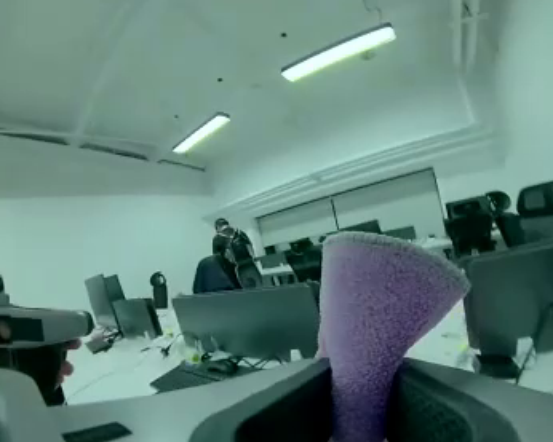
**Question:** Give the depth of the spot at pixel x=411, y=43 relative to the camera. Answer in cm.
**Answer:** 231.8

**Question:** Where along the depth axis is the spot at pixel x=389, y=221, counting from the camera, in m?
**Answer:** 3.432

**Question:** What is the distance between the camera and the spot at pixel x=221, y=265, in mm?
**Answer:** 2124

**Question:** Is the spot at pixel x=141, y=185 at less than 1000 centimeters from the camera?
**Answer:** yes

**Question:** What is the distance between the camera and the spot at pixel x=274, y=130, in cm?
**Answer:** 429.8

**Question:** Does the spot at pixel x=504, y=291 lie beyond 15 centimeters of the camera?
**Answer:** yes

